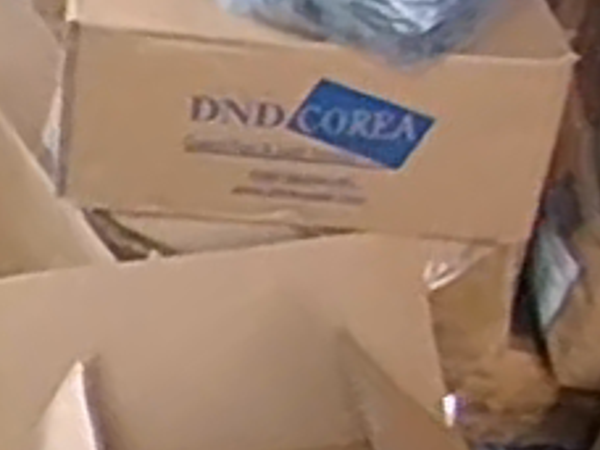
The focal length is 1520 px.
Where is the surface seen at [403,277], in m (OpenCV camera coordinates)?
(0.067, 0.034, 1.040)

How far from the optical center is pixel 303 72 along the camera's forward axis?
3.139 ft

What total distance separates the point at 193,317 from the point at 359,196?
0.133m

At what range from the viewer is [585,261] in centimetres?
108.7

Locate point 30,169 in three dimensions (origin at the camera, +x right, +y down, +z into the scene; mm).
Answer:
(-187, -38, 1050)

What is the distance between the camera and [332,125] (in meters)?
0.981

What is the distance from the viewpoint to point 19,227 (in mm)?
1048

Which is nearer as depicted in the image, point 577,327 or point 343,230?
point 343,230

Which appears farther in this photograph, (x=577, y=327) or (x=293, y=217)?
(x=577, y=327)

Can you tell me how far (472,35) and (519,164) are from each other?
10.9 cm

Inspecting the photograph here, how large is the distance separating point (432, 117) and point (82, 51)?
22.3 centimetres

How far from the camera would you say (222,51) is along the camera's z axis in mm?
948

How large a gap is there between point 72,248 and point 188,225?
0.083m

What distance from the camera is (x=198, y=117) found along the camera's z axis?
977mm

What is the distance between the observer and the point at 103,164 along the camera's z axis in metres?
1.001

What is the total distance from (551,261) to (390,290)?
138 mm

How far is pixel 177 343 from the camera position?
987 mm

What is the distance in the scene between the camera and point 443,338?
109.2 cm

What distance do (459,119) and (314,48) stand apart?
0.104m

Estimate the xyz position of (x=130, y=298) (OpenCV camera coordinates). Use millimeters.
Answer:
(-107, 47, 967)
